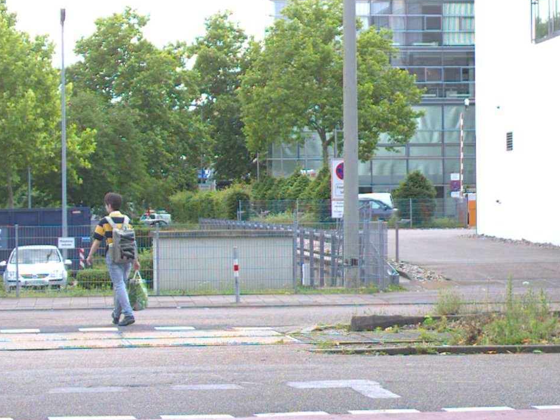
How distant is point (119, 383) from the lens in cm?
1774

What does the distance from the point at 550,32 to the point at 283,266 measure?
20.5 meters

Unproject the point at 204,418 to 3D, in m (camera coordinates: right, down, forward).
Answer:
(-0.55, 1.51, 14.96)

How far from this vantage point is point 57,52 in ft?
251

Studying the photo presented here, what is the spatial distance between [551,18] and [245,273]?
21052 mm

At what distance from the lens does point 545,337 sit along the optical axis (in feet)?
73.3

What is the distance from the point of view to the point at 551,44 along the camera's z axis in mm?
60490

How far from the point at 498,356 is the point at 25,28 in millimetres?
57403

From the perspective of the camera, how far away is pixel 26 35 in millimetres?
76819

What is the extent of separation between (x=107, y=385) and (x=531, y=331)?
6.48m

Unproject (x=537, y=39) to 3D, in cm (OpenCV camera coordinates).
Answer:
(785, -516, 6249)

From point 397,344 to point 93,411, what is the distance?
28.8ft

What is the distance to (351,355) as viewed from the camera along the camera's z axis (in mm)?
21591

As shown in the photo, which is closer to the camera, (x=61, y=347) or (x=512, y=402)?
(x=512, y=402)

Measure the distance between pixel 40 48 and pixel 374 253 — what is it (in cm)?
3935

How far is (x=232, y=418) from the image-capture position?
49.1ft

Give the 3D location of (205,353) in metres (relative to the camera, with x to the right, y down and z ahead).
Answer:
(-0.80, 1.54, 22.01)

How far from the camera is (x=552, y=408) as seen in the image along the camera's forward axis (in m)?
15.3

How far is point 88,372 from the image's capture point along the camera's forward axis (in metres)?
19.3
